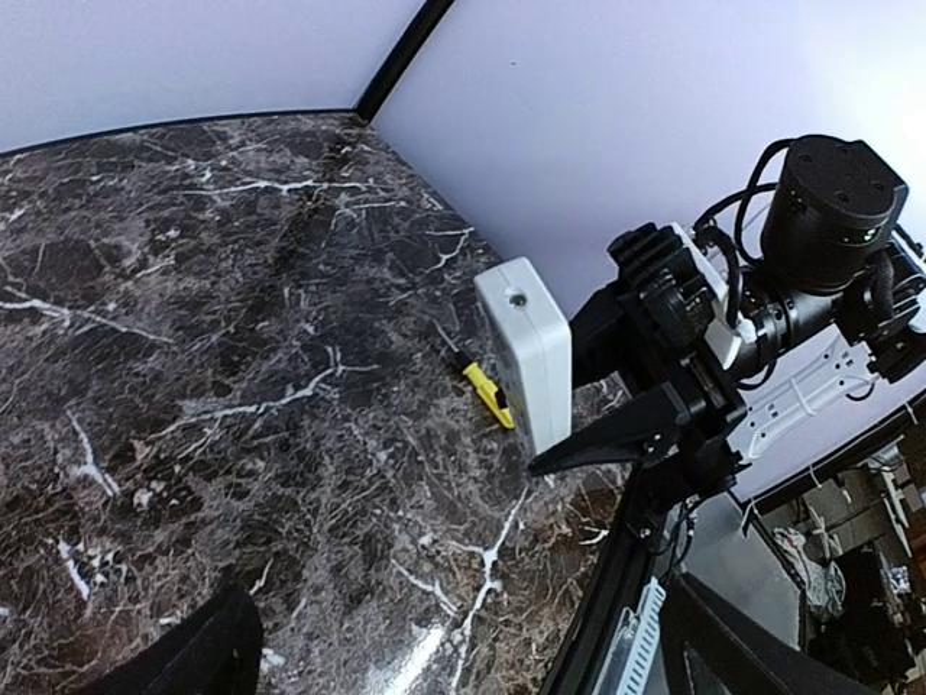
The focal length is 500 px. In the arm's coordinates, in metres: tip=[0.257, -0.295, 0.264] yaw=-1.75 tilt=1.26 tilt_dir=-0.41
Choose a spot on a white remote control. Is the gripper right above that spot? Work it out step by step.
White remote control: at (531, 336)
Going straight down, the gripper lands at: (227, 671)
Gap right in the picture ≈ 0.018 m
Gap up in the picture ≈ 0.080 m
Picture right, in the arm's axes = (cos(yaw), sin(yaw)) = (cos(-1.75), sin(-1.75)) = (-0.178, -0.984)
Picture up, in the arm's axes = (-sin(yaw), cos(yaw)) = (0.984, -0.178)
Move = gap right × picture right + gap up × picture up = 0.018 × (-0.178, -0.984) + 0.080 × (0.984, -0.178) = (0.076, -0.032) m
Goal = tip + move = (0.257, -0.295) + (0.076, -0.032) = (0.333, -0.327) m
Distance to move = √(0.076² + (-0.032)²) = 0.082 m
Lined up (within 0.02 m)? 0.082 ≥ 0.02, so no
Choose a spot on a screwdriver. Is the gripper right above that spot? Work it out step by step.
Screwdriver: at (483, 382)
Going straight down, the gripper lands at: (227, 671)
Gap right in the picture ≈ 0.199 m
Gap up in the picture ≈ 0.319 m
Picture right, in the arm's axes = (cos(yaw), sin(yaw)) = (cos(-1.75), sin(-1.75)) = (-0.178, -0.984)
Picture up, in the arm's axes = (-sin(yaw), cos(yaw)) = (0.984, -0.178)
Move = gap right × picture right + gap up × picture up = 0.199 × (-0.178, -0.984) + 0.319 × (0.984, -0.178) = (0.278, -0.253) m
Goal = tip + move = (0.257, -0.295) + (0.278, -0.253) = (0.535, -0.548) m
Distance to move = √(0.278² + (-0.253)²) = 0.376 m
Lined up (within 0.02 m)? 0.376 ≥ 0.02, so no
